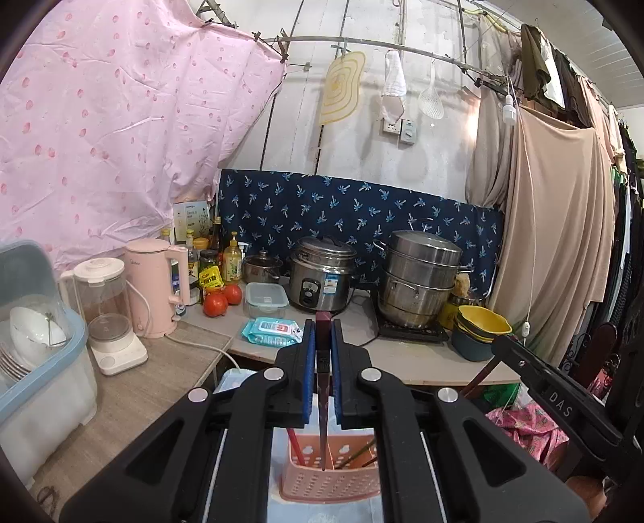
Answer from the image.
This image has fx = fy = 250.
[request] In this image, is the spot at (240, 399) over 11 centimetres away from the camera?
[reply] No
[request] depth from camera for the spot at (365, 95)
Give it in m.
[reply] 1.068 metres
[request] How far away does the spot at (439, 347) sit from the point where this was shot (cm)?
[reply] 81.3 centimetres
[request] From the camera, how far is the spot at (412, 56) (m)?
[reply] 0.973 metres
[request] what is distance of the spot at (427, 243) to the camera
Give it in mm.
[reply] 758 millimetres
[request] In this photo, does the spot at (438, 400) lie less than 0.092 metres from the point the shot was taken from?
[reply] Yes
